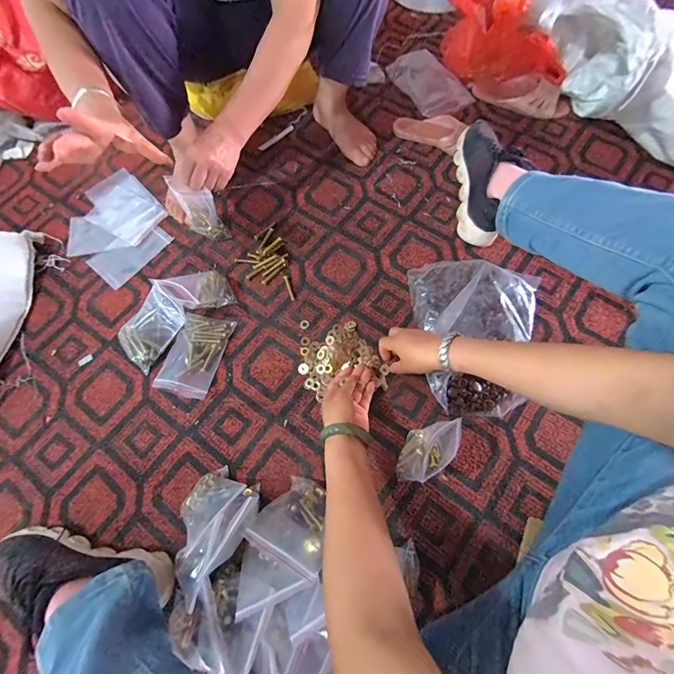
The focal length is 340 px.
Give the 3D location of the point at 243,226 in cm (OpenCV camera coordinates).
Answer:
(-19.1, -22.7, 70.3)

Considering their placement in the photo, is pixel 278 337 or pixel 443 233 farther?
pixel 443 233

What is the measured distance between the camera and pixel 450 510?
1.688ft

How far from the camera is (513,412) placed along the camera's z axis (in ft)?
1.825

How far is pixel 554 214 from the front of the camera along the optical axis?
1.653ft

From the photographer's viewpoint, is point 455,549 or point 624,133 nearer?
point 455,549

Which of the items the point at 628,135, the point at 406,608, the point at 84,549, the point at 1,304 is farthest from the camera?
the point at 628,135

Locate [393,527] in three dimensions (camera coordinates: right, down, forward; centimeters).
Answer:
(8.4, 28.2, 50.8)

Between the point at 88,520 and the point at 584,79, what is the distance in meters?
1.266

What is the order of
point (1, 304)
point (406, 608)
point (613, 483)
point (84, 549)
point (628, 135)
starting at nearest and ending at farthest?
1. point (406, 608)
2. point (613, 483)
3. point (84, 549)
4. point (1, 304)
5. point (628, 135)

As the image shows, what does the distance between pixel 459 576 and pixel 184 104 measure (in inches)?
34.64

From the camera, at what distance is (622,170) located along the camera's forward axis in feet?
2.374

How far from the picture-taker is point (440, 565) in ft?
1.598

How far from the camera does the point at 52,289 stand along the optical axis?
674mm

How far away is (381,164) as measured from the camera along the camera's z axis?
2.440 feet

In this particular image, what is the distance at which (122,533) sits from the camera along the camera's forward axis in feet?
1.692

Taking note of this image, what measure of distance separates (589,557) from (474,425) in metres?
0.307

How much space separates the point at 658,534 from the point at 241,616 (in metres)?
0.408

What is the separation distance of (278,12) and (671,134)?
2.466 ft

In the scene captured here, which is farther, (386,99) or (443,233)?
(386,99)

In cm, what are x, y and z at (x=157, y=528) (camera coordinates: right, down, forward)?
(-27.2, 29.0, 52.0)

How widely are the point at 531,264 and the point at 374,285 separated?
30.1 cm

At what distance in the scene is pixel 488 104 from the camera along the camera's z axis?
0.786 metres
